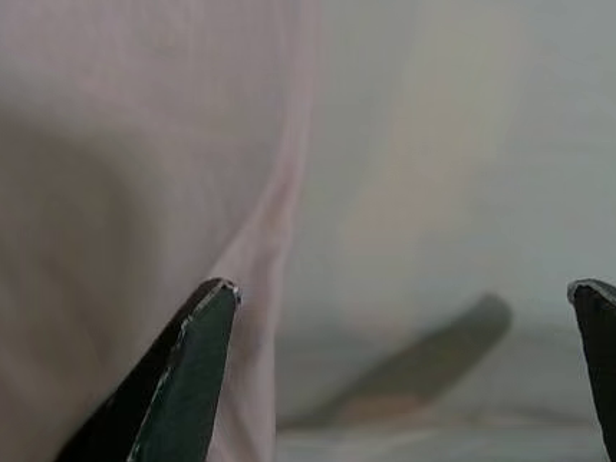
Query: Camera distance of pixel (214, 365)?
Result: 10.5 centimeters.
Query: What's the spatial distance between pixel (214, 365) and pixel (490, 350)?
Result: 7.6 centimeters.
Query: Is pixel (490, 350) more than 36 centimeters from where the picture was taken?
Result: No.
Query: How far off is pixel (595, 380) from whoever took this picture?
Result: 10.1 centimeters.
Query: In this image, which is closer: pixel (197, 372) or pixel (89, 439)?
Result: Pixel (89, 439).
Query: Give the depth of pixel (129, 403) relative to the camera.
Result: 7.8 centimeters.
Query: From the camera's point of view, is pixel (615, 353) more than 4 centimeters away?
Result: Yes.
Query: So how far is pixel (595, 380) from pixel (89, 439)?
Result: 8.2 centimeters.
